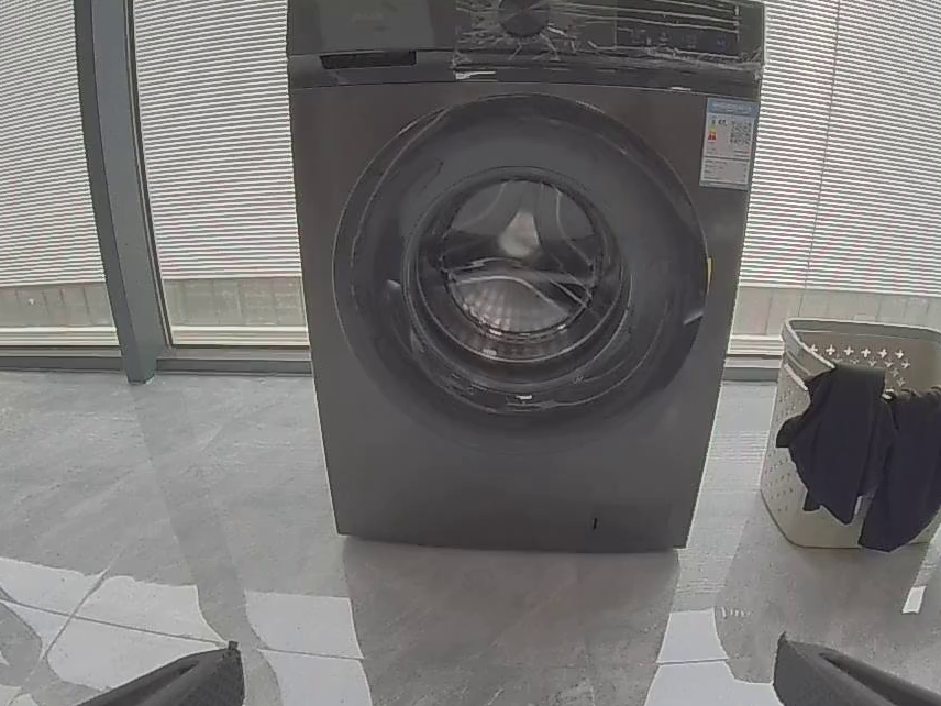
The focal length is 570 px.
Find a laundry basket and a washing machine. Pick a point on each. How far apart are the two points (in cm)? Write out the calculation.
Laundry basket: pixel (918, 360), depth ≈ 98.4 cm
Washing machine: pixel (522, 172), depth ≈ 67.1 cm
Gap in the image plane ≈ 84.3 cm
Depth gap = 98.4 - 67.1 = 31.3 cm
Total distance = sqrt(gap in the image plane^2 + depth gap^2) = sqrt(84.3^2 + 31.3^2) = 89.9 cm
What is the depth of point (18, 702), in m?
0.577
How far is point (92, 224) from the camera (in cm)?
146.9
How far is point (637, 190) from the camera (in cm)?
68.2
